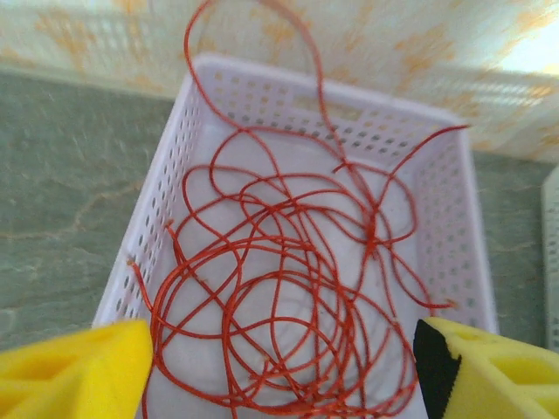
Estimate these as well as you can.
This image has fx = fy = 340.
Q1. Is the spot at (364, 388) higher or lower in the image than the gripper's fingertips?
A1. lower

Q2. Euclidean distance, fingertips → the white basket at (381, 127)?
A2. approx. 11.3 inches

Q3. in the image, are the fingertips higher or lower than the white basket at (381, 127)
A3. lower

